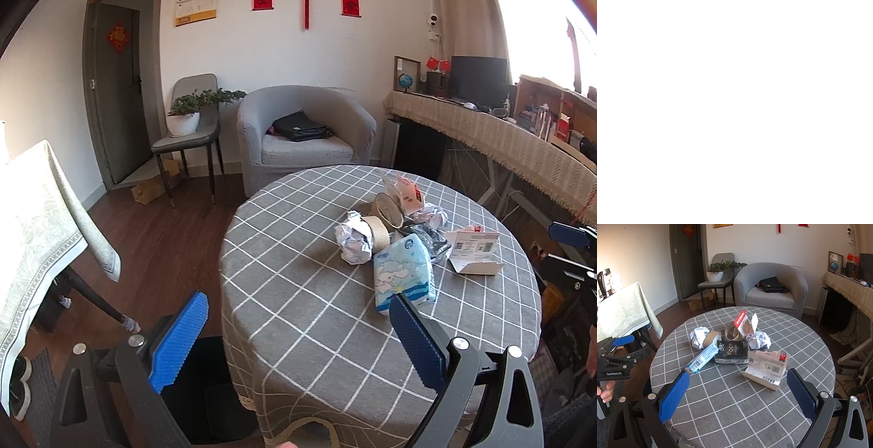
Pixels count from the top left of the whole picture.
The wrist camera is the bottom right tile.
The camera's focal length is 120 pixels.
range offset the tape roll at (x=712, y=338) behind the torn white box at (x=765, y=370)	0.061 meters
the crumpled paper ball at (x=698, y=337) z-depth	0.273 meters
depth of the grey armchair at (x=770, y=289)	1.157 meters
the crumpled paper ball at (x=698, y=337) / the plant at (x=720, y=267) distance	1.271 meters
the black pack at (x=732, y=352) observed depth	0.252 meters
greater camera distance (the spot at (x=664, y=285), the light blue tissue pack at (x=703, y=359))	The spot at (x=664, y=285)
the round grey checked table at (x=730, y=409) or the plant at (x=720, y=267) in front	The round grey checked table
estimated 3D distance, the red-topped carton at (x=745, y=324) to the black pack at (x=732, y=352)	0.101 meters
